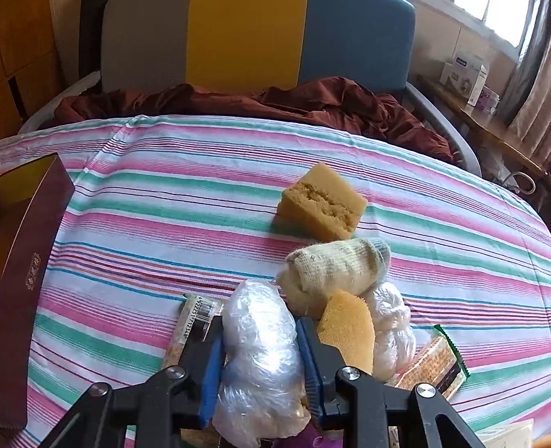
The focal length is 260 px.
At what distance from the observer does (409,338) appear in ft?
0.476

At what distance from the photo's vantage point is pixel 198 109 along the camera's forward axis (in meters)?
0.366

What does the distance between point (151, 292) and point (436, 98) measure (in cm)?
111.9

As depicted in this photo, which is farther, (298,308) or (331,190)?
(331,190)

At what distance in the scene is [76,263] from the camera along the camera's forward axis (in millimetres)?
177

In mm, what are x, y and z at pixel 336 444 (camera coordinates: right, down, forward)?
(34, 109, 93)

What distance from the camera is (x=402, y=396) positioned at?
0.202 ft

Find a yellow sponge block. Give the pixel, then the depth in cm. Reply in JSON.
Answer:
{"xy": [322, 203], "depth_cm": 22.0}

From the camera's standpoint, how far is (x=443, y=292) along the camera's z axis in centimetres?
21.0

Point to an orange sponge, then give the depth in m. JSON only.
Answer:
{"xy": [348, 327], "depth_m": 0.124}

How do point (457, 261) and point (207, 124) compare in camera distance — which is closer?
point (457, 261)

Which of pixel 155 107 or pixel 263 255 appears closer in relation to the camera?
pixel 263 255

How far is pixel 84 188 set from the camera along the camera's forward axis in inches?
9.69

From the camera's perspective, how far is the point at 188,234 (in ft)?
0.707

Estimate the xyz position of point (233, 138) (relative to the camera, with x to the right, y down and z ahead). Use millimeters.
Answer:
(-53, -113, 324)

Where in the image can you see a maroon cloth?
[262,100]

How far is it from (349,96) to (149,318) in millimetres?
532

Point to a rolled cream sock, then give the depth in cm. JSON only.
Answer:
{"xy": [337, 264], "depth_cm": 15.2}

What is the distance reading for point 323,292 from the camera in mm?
145

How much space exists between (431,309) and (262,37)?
836 millimetres

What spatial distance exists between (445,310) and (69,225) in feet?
1.267
